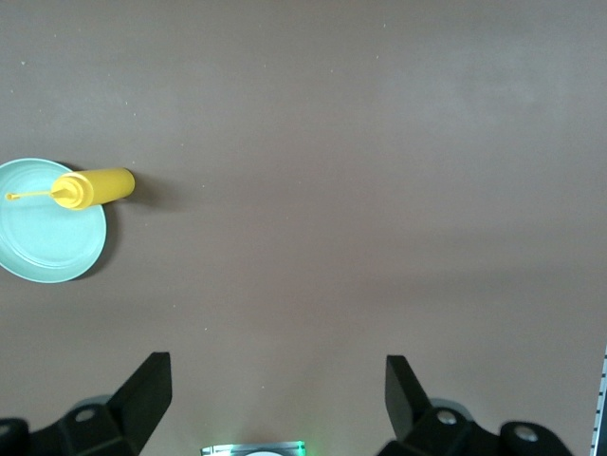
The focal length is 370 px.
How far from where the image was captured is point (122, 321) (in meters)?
0.634

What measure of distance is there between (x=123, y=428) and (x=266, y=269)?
51.1cm

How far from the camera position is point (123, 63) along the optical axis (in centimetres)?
54.7

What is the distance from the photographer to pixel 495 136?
59.1cm

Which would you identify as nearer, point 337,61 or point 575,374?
point 337,61

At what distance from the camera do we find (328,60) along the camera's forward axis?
1.830ft

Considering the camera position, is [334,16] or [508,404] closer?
[334,16]

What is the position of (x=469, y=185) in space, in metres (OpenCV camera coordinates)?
(0.270, -0.073, 0.607)

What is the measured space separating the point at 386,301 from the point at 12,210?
2.078 ft

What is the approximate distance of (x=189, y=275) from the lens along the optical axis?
62.1 centimetres

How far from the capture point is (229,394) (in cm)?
67.2

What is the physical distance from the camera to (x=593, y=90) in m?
0.583

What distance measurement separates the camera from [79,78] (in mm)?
550

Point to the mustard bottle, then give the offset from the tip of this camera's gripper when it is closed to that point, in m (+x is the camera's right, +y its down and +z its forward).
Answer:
[96, 189], offset (-0.256, -0.111, 0.300)

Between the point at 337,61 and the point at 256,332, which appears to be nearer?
the point at 337,61

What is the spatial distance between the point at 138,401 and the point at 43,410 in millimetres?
742

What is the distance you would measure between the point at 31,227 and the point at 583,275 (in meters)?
0.945

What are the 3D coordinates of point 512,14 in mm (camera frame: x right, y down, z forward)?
(315, -328, 555)
